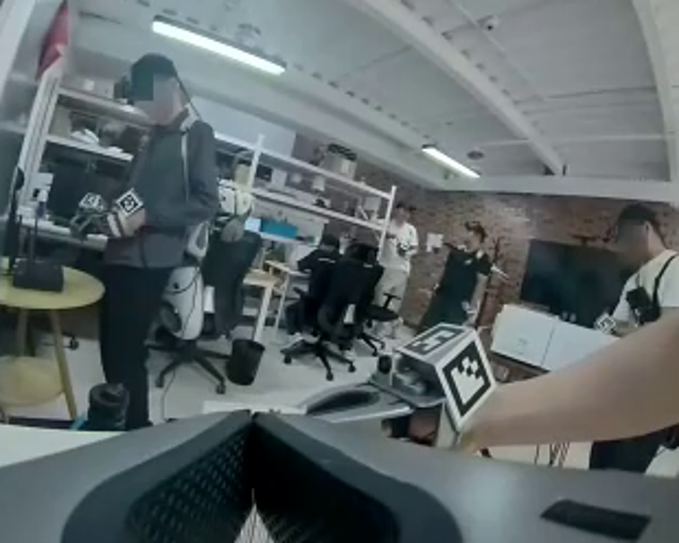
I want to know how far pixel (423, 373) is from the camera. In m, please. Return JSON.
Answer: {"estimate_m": 0.30}
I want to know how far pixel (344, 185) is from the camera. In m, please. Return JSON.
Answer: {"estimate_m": 4.01}
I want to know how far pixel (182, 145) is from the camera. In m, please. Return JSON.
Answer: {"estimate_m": 1.10}
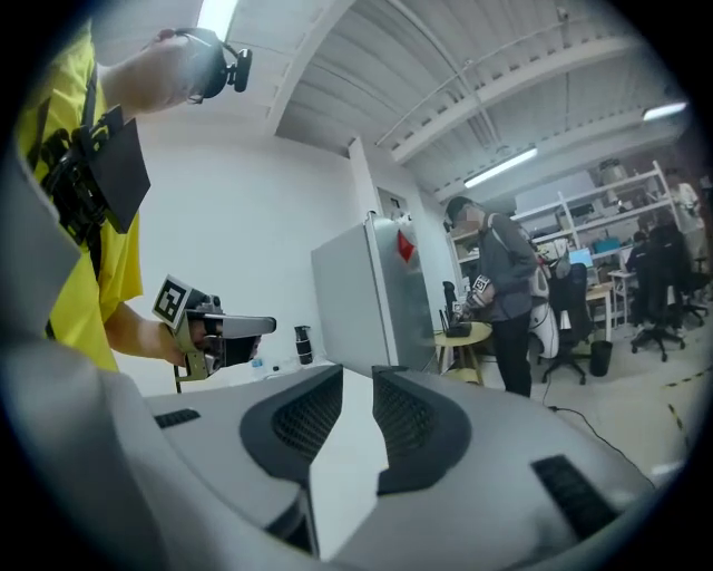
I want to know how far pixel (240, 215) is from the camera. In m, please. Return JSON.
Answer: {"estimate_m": 0.96}
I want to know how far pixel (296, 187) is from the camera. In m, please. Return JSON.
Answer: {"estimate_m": 1.27}
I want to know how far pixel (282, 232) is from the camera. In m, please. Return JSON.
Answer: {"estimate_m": 1.14}
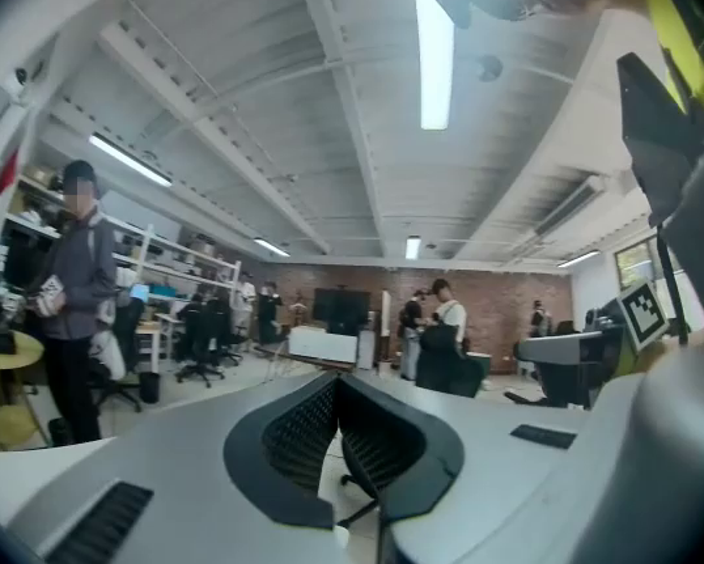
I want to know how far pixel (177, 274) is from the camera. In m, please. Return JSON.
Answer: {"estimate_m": 2.62}
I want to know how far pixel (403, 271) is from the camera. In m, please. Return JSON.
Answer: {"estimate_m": 4.87}
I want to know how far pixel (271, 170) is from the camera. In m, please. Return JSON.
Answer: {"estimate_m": 2.32}
